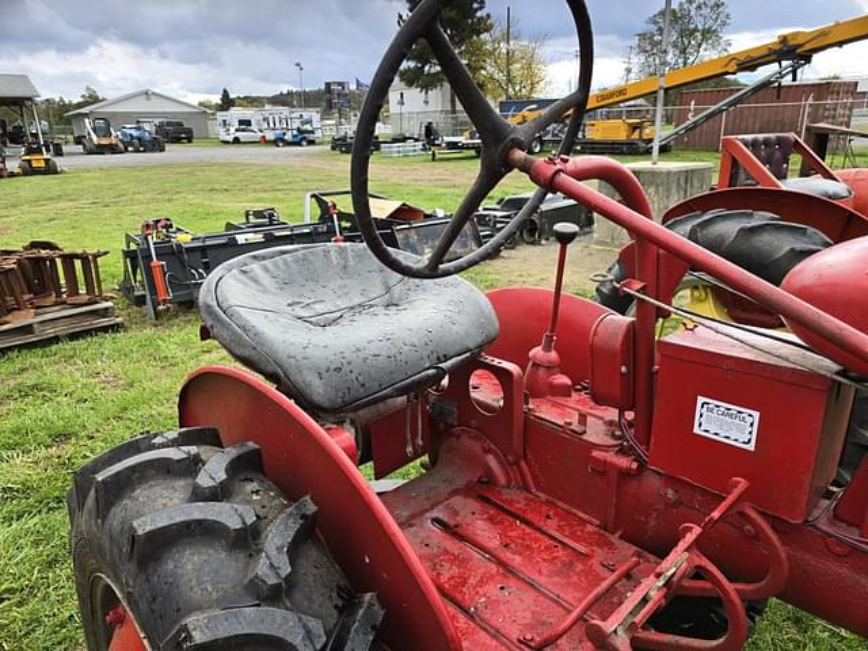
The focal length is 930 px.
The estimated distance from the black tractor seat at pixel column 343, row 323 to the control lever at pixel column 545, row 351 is 37 centimeters.
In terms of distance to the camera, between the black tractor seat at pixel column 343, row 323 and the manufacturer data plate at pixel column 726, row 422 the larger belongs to the black tractor seat.
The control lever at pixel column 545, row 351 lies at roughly 167 centimeters from the camera.
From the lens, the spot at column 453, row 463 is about 170 centimeters away.
